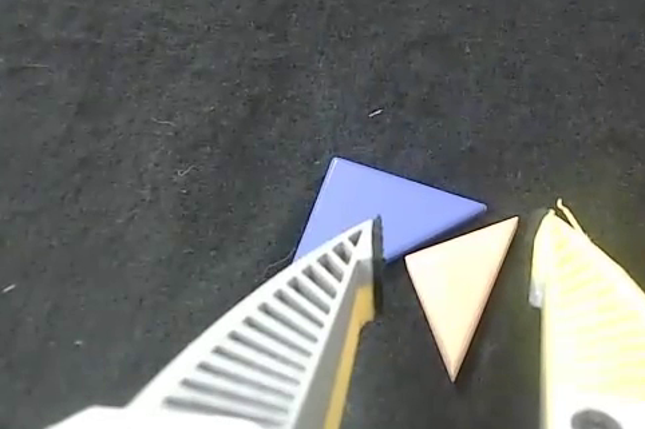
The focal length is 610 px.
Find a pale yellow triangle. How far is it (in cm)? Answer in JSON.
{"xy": [451, 273], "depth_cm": 16.6}
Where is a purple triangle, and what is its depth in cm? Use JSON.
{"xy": [356, 193], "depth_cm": 17.2}
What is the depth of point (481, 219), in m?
0.178
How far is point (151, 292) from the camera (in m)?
0.164
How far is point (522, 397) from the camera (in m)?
0.157
